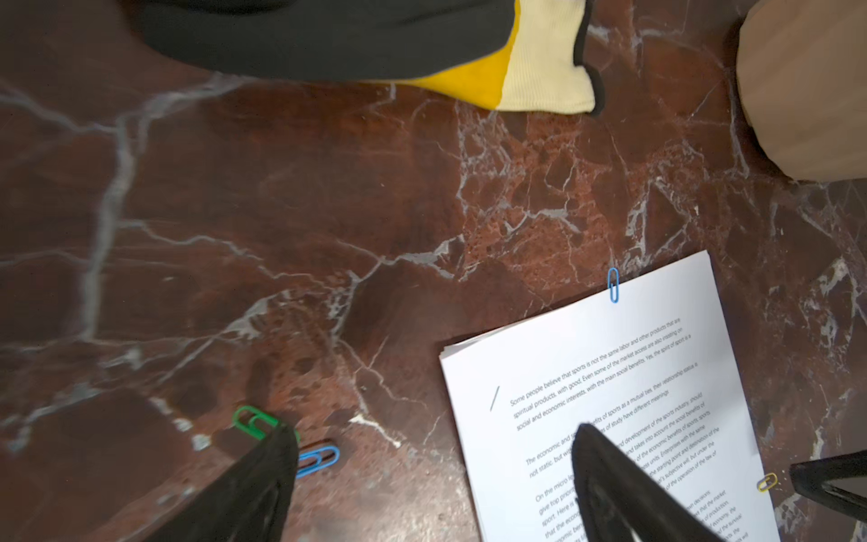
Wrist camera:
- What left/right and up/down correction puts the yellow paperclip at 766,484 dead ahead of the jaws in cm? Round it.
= right by 24 / down by 14
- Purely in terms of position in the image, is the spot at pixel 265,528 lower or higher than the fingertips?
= Lower.
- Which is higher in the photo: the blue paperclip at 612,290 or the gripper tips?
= The blue paperclip at 612,290.
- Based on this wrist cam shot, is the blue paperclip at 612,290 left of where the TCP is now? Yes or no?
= No.
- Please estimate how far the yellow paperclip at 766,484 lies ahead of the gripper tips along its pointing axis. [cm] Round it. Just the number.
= 7
